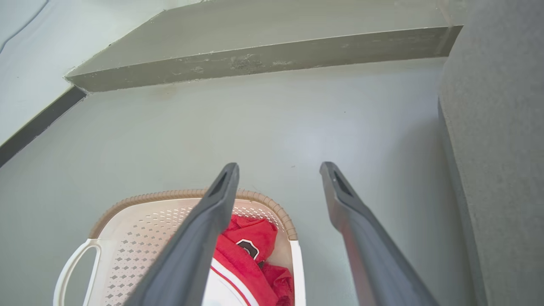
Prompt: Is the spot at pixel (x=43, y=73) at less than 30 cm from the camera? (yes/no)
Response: no

